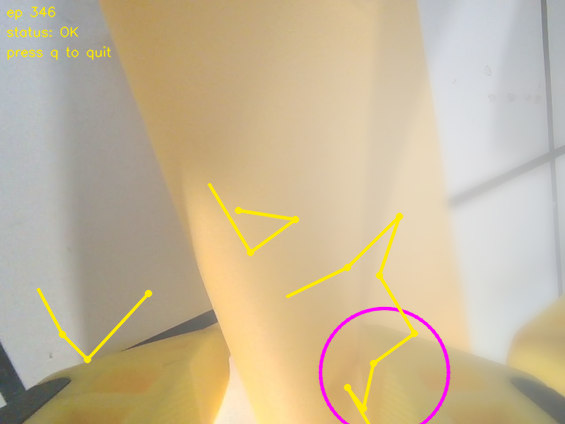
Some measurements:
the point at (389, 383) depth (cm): 7
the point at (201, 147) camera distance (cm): 8
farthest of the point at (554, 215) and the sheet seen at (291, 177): point at (554, 215)
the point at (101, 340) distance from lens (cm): 8
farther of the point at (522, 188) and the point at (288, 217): point at (522, 188)
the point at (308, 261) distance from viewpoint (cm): 9
